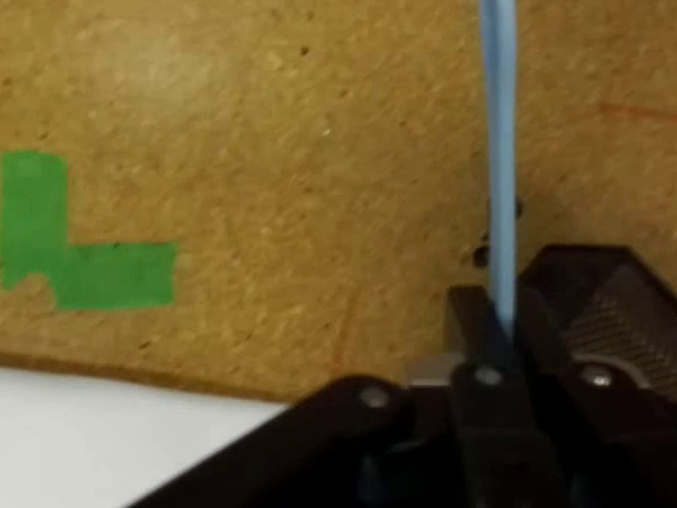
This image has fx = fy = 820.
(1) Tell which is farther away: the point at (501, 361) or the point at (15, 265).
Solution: point at (15, 265)
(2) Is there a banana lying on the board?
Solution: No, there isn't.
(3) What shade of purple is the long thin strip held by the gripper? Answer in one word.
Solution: Blue
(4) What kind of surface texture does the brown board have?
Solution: Speckled and grainy
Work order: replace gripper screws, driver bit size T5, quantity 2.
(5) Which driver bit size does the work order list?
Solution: The work order lists a T5 driver bit.
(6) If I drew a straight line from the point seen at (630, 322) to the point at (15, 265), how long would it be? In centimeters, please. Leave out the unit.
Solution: 20.3
